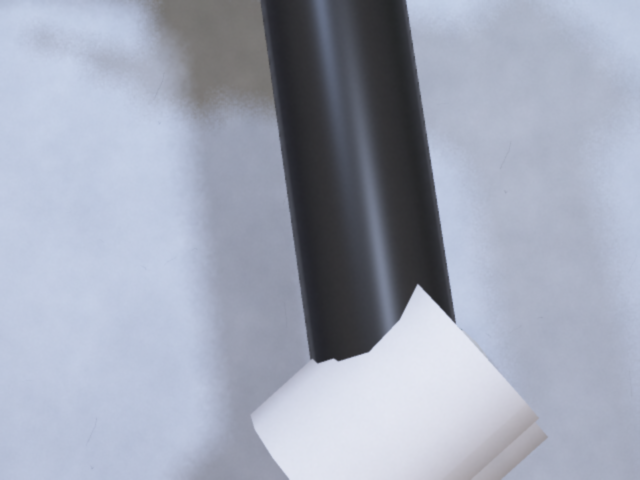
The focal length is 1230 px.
[request] Could you estimate how far the spot at pixel <134, 224> is from the camera? Use cm.
[reply] 86.6 cm
[request] Could you estimate how far the spot at pixel <341, 381> is from the camera? Use cm.
[reply] 48.8 cm
[request] Could you estimate how far the spot at pixel <618, 19> is from the camera? Use cm.
[reply] 86.2 cm
[request] Could you estimate how far the spot at pixel <429, 418> is from the camera? Use cm.
[reply] 47.6 cm
[request] Could you estimate how far the spot at pixel <414, 407> is from the camera? Use cm.
[reply] 47.6 cm
[request] Could you estimate how far the spot at pixel <366, 274> is from the camera? Use cm.
[reply] 49.3 cm
[request] Let me know the depth of the spot at pixel <421, 477>. Use cm.
[reply] 48.2 cm
[request] Estimate, in the real 3D scene, the distance from the spot at pixel <366, 274> to the spot at pixel <134, 224>. Use cm.
[reply] 40.2 cm
